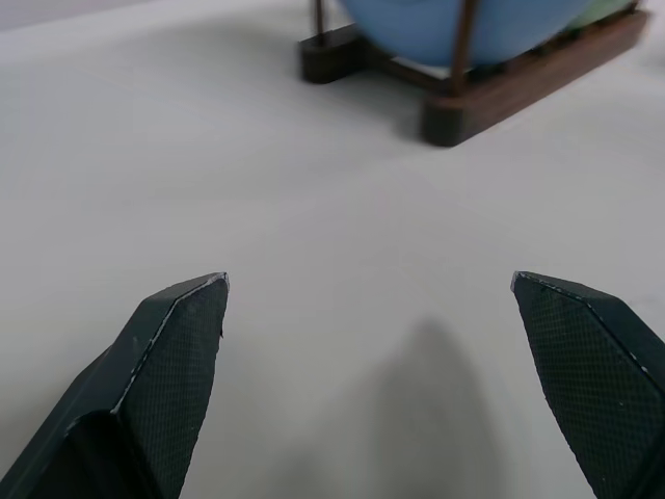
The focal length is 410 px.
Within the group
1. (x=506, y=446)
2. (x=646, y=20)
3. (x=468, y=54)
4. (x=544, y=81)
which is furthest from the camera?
(x=646, y=20)

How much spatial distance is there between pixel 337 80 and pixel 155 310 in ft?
0.71

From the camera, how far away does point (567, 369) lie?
7.9 cm

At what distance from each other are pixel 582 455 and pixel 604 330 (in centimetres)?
2.5

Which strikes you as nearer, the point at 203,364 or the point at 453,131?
the point at 203,364

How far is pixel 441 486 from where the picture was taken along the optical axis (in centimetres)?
9.2

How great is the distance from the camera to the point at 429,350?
4.59 inches

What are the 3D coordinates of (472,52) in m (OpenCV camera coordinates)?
(0.063, -0.089, 0.181)

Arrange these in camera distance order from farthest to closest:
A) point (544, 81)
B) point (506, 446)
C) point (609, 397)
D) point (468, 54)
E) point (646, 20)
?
1. point (646, 20)
2. point (544, 81)
3. point (468, 54)
4. point (506, 446)
5. point (609, 397)

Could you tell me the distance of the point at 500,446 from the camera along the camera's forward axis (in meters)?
0.10

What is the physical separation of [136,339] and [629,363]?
7.7 cm

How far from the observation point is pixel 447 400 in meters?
0.11

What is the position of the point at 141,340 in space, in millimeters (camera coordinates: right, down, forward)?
(-30, 14, 65)

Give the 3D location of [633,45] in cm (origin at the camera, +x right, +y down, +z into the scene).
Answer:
(21.0, -14.3, 28.1)

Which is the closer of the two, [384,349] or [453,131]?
[384,349]

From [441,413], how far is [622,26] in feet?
0.94

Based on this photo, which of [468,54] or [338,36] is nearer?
[468,54]

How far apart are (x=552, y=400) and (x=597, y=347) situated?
2.1cm

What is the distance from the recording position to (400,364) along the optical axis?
0.374 feet

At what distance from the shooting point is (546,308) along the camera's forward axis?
8.7 centimetres

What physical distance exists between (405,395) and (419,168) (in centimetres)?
11.0

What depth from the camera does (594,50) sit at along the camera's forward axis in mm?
244

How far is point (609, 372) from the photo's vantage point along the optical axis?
6.6 centimetres
